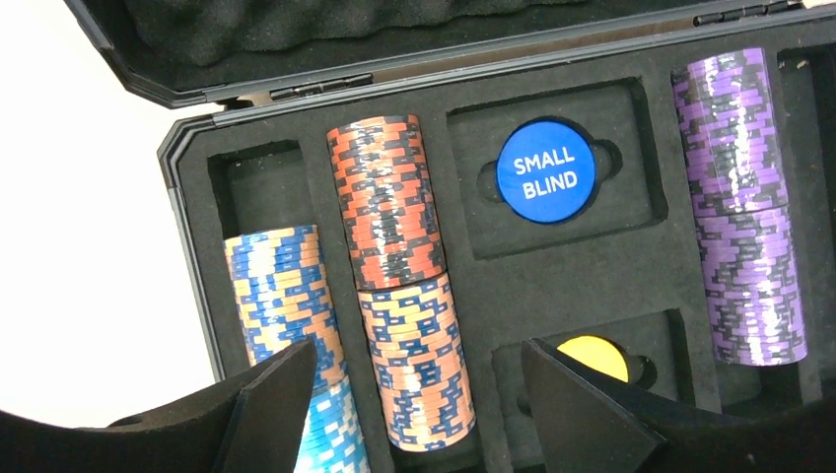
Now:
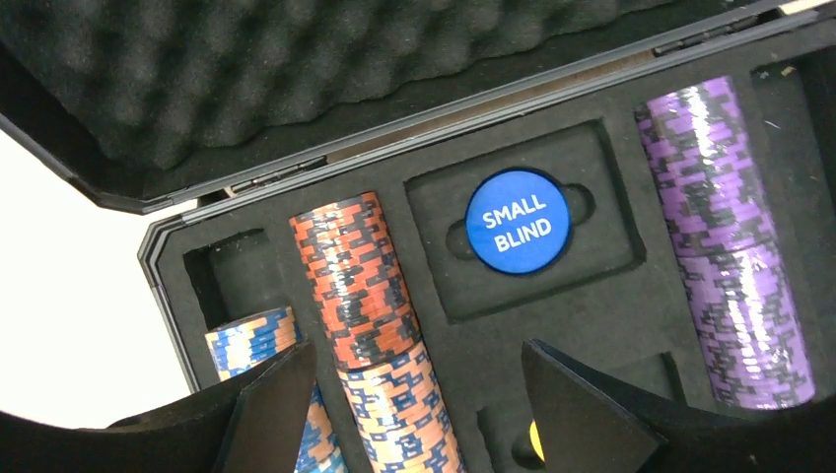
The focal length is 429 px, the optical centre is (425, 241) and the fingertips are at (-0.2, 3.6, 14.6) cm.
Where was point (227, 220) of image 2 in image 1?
[260, 127]
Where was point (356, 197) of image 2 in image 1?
[402, 116]
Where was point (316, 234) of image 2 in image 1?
[360, 145]
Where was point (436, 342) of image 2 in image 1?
[460, 276]
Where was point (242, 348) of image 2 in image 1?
[265, 256]
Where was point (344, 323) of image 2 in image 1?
[376, 241]
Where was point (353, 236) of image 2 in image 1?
[397, 153]
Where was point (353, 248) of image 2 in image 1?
[395, 165]
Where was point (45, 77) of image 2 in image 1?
out of view
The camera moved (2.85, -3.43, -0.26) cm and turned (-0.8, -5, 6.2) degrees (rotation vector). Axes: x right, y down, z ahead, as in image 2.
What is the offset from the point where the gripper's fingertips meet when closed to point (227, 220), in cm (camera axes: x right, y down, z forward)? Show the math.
In image 1: (260, 127)
Lens distortion: small
Without the rotation = (260, 127) rotated by (0.8, 5, -6.2) degrees = (290, 140)
Shift in y = 140 - 220 = -80 px
Pixels from centre = 140 - 241 = -101 px
Depth = (focal length · move down - pixels from centre · move ahead) / shift = (429 · (-3.43) - (-101) · (-0.26)) / (-80) = (-1471.47 - 26.26) / (-80) = -1497.73 / (-80) = 18.7 cm
Right of the camera = (x - centre x) · depth / focal length = (227 - 425) · 18.7 / 429 = -8.6 cm
Down from the camera = (y - centre y) · depth / focal length = (220 - 241) · 18.7 / 429 = -0.9 cm
Offset = (right, down, depth) - fingertips = (-8.6, -0.9, 18.7) - (-0.2, 3.6, 14.6) = (-8.4, -4.5, 4.1) cm
Would the fingertips close on that exact spot? no
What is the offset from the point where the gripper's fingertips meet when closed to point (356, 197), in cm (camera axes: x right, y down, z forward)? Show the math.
In image 1: (402, 116)
Lens distortion: small
Without the rotation = (402, 116) rotated by (0.8, 5, -6.2) degrees = (426, 111)
Shift in y = 111 - 197 = -86 px
Pixels from centre = 111 - 241 = -130 px
Depth = (focal length · move down - pixels from centre · move ahead) / shift = (429 · (-3.43) - (-130) · (-0.26)) / (-86) = (-1471.47 - 33.8) / (-86) = -1505.27 / (-86) = 17.5 cm
Right of the camera = (x - centre x) · depth / focal length = (356 - 425) · 17.5 / 429 = -2.8 cm
Down from the camera = (y - centre y) · depth / focal length = (197 - 241) · 17.5 / 429 = -1.8 cm
Offset = (right, down, depth) - fingertips = (-2.8, -1.8, 17.5) - (-0.2, 3.6, 14.6) = (-2.6, -5.4, 2.9) cm
Would the fingertips close on that exact spot? no
